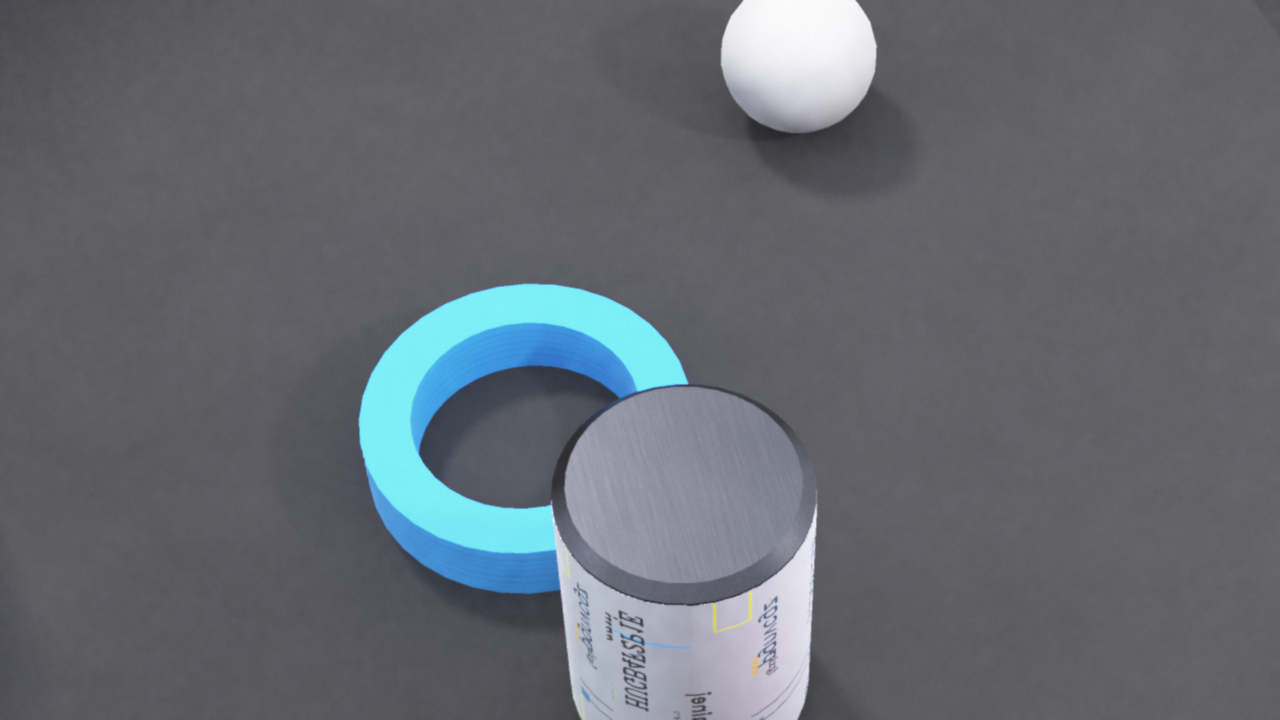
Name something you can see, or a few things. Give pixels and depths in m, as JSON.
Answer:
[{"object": "can", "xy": [686, 558], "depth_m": 0.641}]

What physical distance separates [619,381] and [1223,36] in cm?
28.5

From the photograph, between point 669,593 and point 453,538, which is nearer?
point 669,593

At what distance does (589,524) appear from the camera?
64.8cm

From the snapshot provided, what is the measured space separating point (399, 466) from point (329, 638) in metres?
0.06

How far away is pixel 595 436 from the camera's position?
2.186 feet

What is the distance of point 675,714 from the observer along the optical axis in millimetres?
685

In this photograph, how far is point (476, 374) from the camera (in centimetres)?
81.6

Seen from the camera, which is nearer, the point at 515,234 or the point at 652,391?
the point at 652,391

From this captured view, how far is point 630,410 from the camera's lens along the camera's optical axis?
26.44 inches

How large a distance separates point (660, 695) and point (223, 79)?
351 mm

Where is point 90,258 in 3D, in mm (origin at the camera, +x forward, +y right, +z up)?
(857, -199, 37)

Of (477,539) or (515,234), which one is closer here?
(477,539)

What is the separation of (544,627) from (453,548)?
39 millimetres

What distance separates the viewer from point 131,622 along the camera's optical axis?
0.76m

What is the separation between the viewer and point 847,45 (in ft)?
2.77

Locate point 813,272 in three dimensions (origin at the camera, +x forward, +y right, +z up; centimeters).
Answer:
(84.2, 6.2, 3.1)

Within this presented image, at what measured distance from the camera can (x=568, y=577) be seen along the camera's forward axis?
26.11 inches
